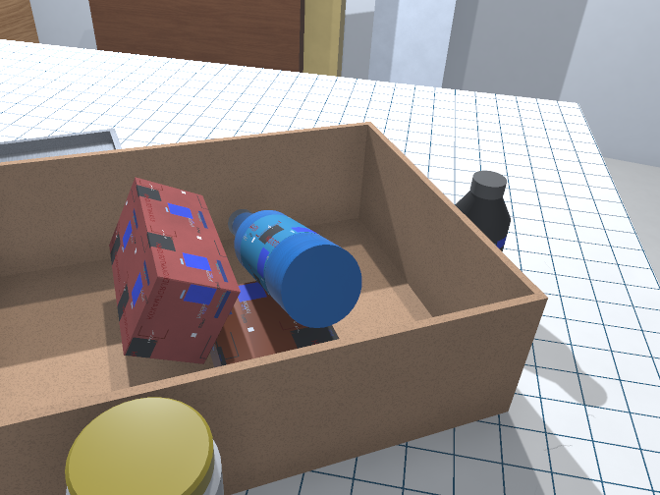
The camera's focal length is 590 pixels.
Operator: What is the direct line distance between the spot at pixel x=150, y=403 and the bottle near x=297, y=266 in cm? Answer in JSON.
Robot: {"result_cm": 13.2}
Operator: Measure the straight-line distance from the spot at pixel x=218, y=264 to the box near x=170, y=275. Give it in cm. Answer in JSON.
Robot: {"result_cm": 5.1}
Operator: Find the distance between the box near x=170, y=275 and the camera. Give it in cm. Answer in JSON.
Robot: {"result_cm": 41.1}
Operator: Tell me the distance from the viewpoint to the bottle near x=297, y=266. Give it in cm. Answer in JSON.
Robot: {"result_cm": 39.8}
